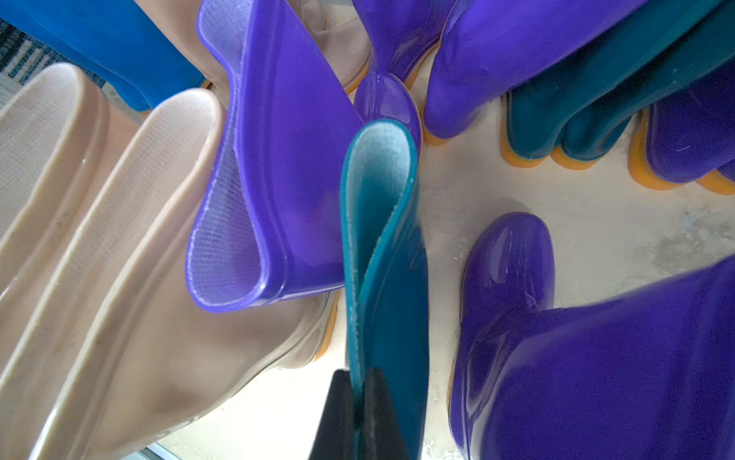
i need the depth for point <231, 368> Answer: 189 mm
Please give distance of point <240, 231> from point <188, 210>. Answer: 24 mm
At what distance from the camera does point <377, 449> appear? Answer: 62 mm
